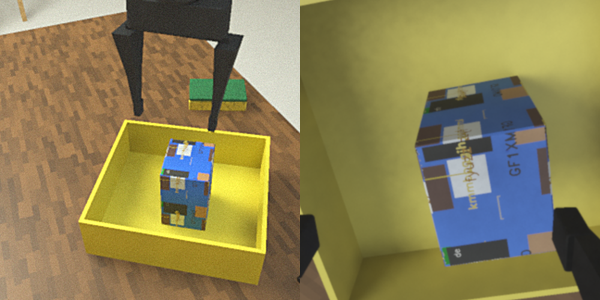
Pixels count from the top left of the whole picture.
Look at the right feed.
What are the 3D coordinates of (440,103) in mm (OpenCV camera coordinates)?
(-5, -24, 208)

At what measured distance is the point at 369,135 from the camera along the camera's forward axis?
0.249 metres

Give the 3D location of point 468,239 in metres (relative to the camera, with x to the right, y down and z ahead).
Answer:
(0.009, 0.040, 0.176)

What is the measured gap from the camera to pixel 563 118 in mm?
242

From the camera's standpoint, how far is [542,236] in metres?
0.175

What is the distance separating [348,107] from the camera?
0.242 meters

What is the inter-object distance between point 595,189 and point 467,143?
0.140 m

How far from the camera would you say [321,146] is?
0.247 metres

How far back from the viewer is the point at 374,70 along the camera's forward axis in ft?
0.763

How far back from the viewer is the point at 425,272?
0.260m

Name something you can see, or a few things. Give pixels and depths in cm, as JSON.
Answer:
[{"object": "bin", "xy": [451, 32], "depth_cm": 22.3}, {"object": "box", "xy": [486, 172], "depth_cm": 16.3}]

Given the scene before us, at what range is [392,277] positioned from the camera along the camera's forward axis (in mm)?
262
